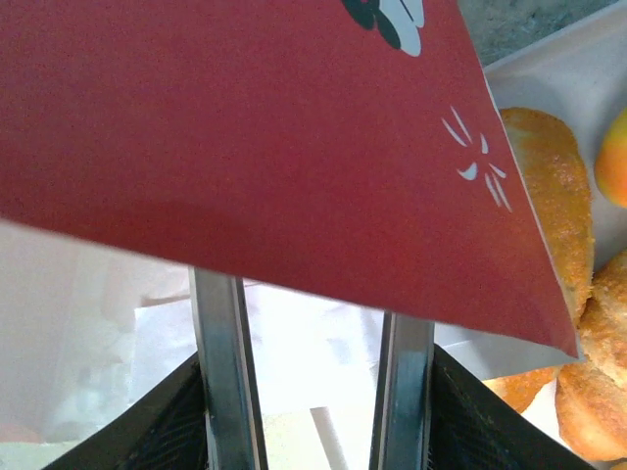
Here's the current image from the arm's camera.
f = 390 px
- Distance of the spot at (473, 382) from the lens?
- Somewhere near 0.071 m.
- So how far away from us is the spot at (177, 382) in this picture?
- Close to 0.073 m.
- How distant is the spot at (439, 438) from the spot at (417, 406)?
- About 0.008 m apart.
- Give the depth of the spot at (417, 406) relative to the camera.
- That's 0.078 m.
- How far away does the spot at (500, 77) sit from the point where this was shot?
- That's 0.181 m.
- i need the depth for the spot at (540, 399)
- The depth is 0.188 m.
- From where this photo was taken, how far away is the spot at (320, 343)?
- Approximately 0.237 m.
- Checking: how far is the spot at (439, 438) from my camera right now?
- That's 0.078 m.
